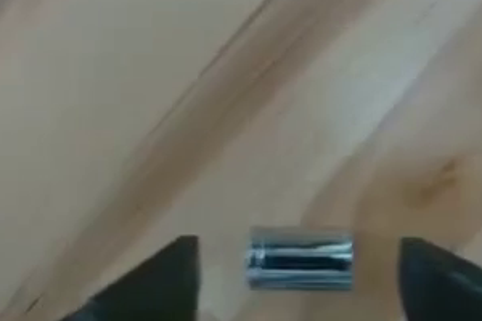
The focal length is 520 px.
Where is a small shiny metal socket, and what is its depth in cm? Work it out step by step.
Position in the image: (298, 257)
Opposite edges: (246, 259), (352, 259)
Span in pixels = 352 - 246 = 106 px
True span: about 2.8 cm
Distance = focal length * true span / span in pixels = 520 * 2.8 / 106 = 13.7 cm
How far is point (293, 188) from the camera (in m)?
0.143
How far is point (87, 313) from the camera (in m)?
0.071
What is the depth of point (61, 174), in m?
0.145
